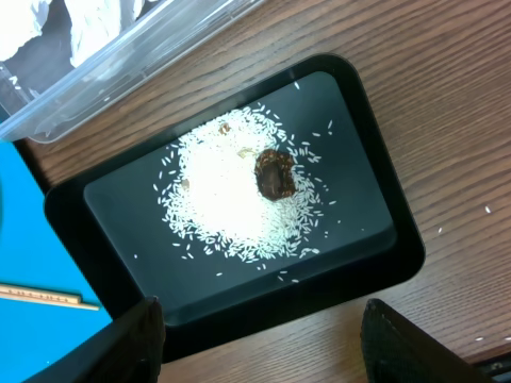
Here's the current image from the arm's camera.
Q1. how far the black tray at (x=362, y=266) from gripper fingers
A. 23.8cm
B. 121.9cm
C. 70.7cm
D. 41.0cm
A1. A

